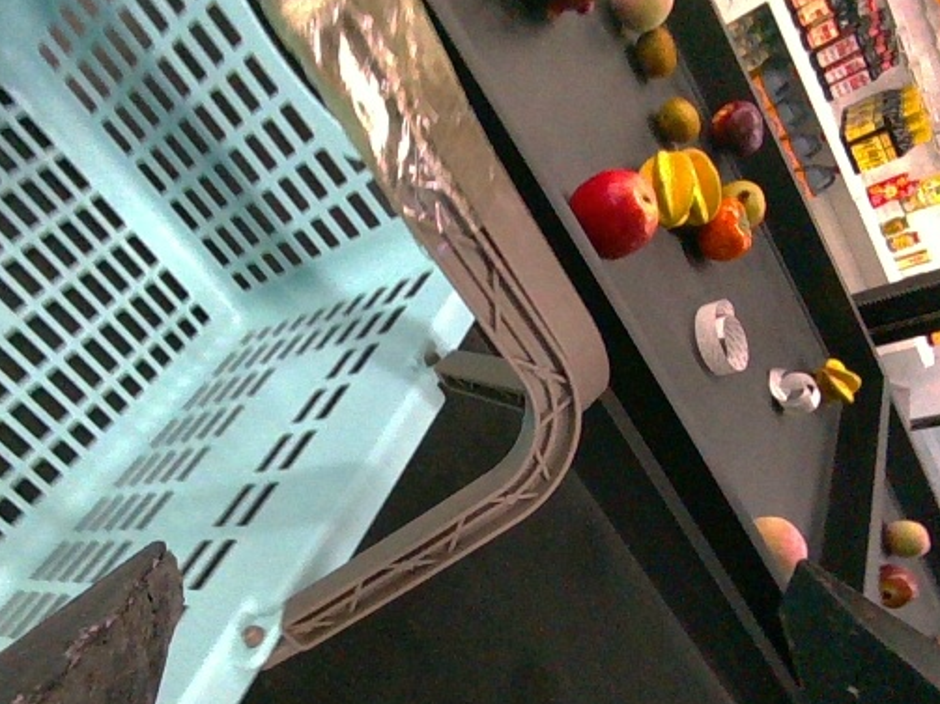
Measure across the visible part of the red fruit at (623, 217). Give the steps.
Physical size ≈ 9.3 cm
Endpoints: (597, 174), (640, 246)
Size in the image = √((640 − 597)² + (246 − 174)²) = 84 px
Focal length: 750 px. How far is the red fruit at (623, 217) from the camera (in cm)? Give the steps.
Distance from the camera = focal length × physical size ÷ size in the image = 750 × 9.3 ÷ 84 = 83.0 cm
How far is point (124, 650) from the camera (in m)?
0.08
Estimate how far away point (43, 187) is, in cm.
40.6
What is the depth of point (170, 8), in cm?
35.8
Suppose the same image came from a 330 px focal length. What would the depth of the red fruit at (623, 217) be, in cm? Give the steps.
Distance from the camera = focal length × physical size ÷ size in the image = 330 × 9.3 ÷ 84 = 36.5 cm
